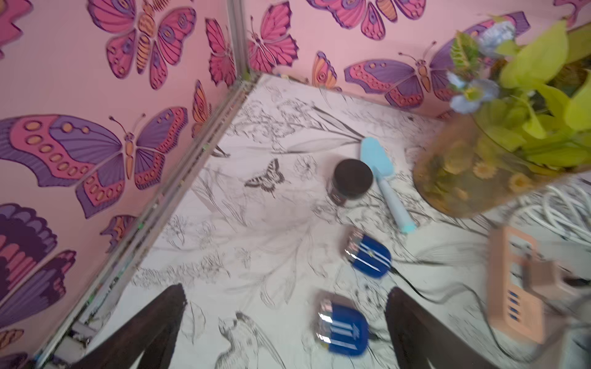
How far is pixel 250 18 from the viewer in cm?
54.0

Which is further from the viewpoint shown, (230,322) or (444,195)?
(444,195)

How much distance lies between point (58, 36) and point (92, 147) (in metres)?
0.133

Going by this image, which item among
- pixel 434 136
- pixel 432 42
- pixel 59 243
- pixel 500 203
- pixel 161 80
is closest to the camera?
pixel 59 243

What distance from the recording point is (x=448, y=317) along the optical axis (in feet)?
1.037

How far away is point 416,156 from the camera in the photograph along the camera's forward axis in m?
0.471

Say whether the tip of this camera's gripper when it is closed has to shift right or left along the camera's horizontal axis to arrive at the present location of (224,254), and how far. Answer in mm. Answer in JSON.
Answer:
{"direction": "left", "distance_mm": 103}

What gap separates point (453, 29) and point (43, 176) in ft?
2.416

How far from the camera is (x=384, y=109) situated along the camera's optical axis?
544 millimetres

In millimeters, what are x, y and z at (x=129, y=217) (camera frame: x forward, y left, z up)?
(409, 307, -67)

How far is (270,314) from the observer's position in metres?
0.312

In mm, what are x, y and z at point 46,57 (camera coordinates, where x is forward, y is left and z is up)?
(238, 276, 133)

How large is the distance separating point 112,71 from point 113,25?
5.8 centimetres

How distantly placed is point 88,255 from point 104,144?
179mm

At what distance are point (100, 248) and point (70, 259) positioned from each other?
4.3cm

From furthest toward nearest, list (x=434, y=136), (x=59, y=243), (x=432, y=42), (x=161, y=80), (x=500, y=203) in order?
(x=434, y=136) > (x=432, y=42) > (x=161, y=80) > (x=500, y=203) > (x=59, y=243)

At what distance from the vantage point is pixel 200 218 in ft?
1.255

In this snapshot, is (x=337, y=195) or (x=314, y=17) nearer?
(x=337, y=195)

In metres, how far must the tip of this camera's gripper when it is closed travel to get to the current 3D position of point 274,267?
0.264

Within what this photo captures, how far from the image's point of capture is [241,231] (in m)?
0.373

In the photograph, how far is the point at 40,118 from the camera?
0.811ft

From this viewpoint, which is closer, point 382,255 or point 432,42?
point 382,255

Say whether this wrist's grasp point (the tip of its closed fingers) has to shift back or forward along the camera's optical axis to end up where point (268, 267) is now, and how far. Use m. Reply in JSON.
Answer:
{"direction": "forward", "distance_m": 0.250}

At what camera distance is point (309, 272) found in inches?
13.47

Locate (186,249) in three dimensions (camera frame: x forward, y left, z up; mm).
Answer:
(355, 170, -110)

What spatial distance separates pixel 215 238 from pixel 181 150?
0.247 meters

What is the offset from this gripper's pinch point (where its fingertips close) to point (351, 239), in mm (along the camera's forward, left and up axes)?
(250, -108, -40)
